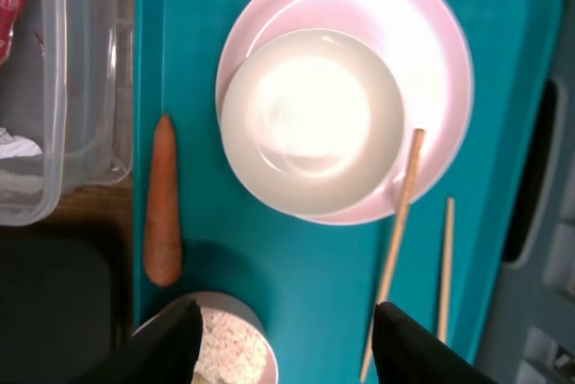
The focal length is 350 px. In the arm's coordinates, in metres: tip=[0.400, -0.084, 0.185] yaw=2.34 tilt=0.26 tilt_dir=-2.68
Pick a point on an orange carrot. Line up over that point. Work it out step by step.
Orange carrot: at (163, 255)
Spot straight below the gripper: (268, 190)
Gap right in the picture: about -0.079 m
Gap up in the picture: about -0.049 m
Picture right, in the arm's axes = (cos(yaw), sin(yaw)) = (cos(2.34), sin(2.34)) = (-0.696, 0.718)
Picture up, in the arm's axes = (-sin(yaw), cos(yaw)) = (-0.718, -0.696)
Move = gap right * picture right + gap up * picture up = -0.079 * (-0.696, 0.718) + (-0.049) * (-0.718, -0.696) = (0.090, -0.023) m
New position = tip + move = (0.400, -0.084) + (0.090, -0.023) = (0.490, -0.107) m
Length of the move = sqrt(0.090^2 + (-0.023)^2) = 0.093 m
Lined up already (within 0.02 m)? 0.093 >= 0.02, so no
